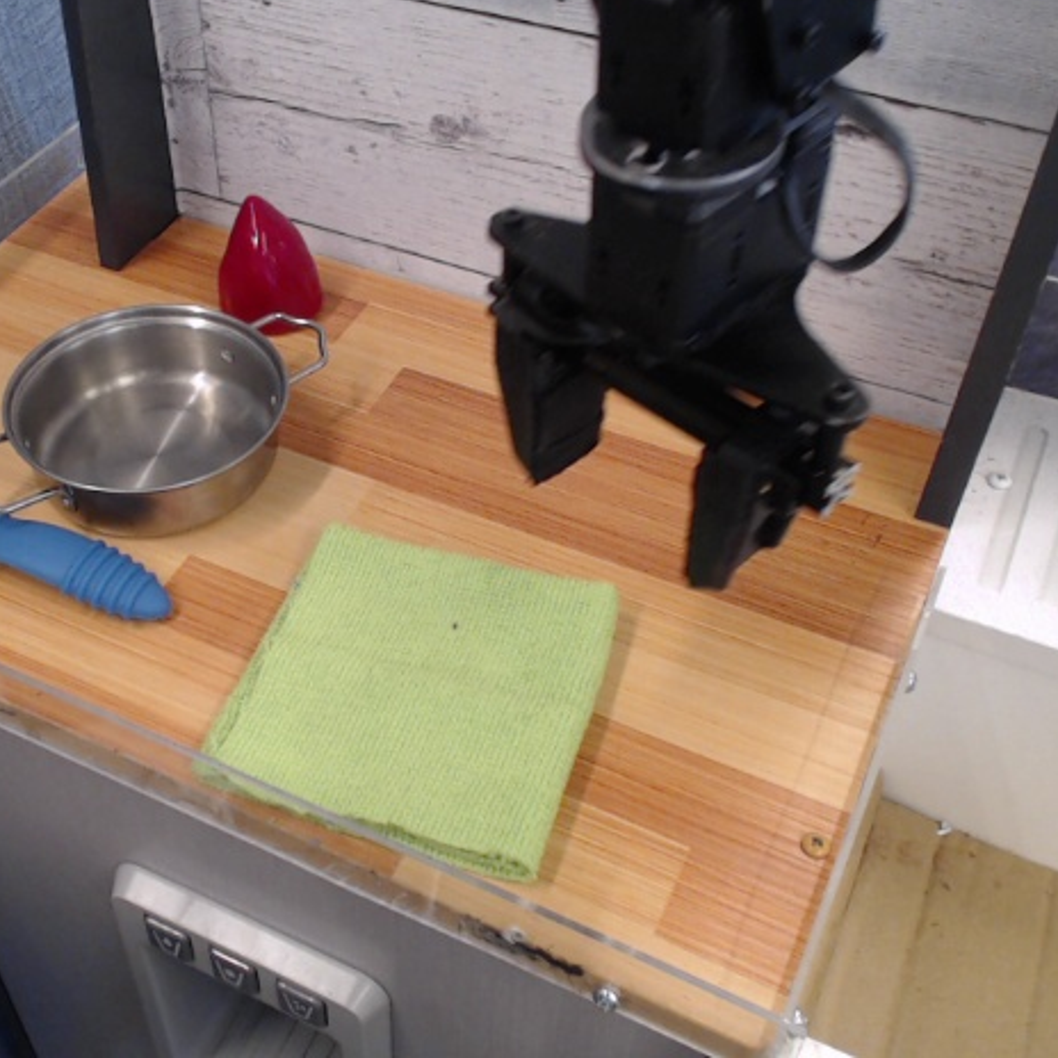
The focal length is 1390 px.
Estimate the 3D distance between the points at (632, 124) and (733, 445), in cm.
7.1
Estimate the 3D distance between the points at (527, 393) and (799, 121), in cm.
9.3
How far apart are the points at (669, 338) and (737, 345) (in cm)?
1.5
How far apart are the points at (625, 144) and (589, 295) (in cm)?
4.5
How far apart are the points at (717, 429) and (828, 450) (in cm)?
2.7
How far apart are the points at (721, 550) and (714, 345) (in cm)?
4.8
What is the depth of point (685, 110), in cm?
25.9
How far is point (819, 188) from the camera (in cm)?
29.7
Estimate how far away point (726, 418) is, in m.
0.305
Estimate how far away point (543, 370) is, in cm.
33.7
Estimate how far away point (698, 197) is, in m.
0.268
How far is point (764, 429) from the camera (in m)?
0.294
